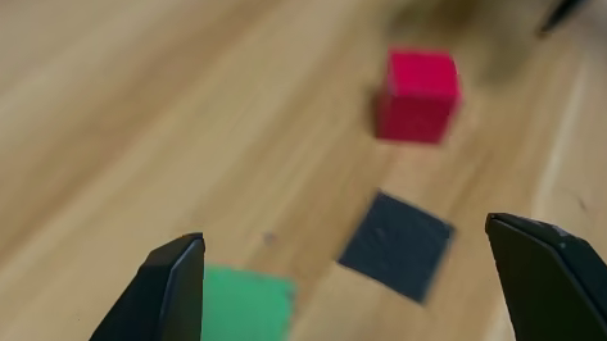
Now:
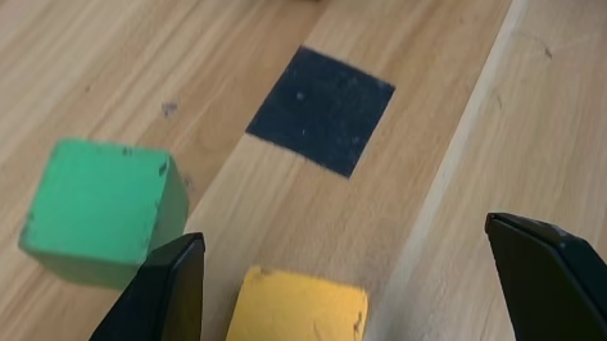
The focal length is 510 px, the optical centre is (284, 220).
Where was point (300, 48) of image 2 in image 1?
[377, 192]
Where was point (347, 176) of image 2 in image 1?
[422, 304]
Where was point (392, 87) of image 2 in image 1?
[455, 230]
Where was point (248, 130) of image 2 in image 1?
[337, 260]
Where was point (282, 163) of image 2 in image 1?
[367, 290]
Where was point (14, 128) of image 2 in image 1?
[139, 248]
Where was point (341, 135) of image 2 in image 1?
[416, 268]
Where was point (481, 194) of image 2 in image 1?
hidden
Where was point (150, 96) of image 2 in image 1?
[254, 227]
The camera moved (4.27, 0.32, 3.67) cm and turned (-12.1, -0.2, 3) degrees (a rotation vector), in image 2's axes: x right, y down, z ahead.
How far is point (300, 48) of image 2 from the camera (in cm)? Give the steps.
Same point in image 1: (377, 192)
Lens distortion: small
With the camera's turn undone = (377, 192) rotated by (12.1, 0.2, -3) degrees = (378, 76)
Shift in x = 378 - 300 = 78 px
Pixels from centre = 378 - 284 = 94 px
Depth = (focal length * move right - pixels from centre * move ahead) / shift = (510 * 4.27 - 94 * 3.67) / 78 = (2177.7 - 344.98) / 78 = 1832.72 / 78 = 23.5 cm
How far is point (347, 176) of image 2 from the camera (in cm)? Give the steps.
Same point in image 1: (422, 304)
Lens distortion: small
With the camera's turn undone = (422, 304) rotated by (12.1, 0.2, -3) degrees = (424, 188)
Shift in x = 424 - 347 = 77 px
Pixels from centre = 424 - 284 = 140 px
Depth = (focal length * move right - pixels from centre * move ahead) / shift = (510 * 4.27 - 140 * 3.67) / 77 = (2177.7 - 513.8) / 77 = 1663.9 / 77 = 21.6 cm
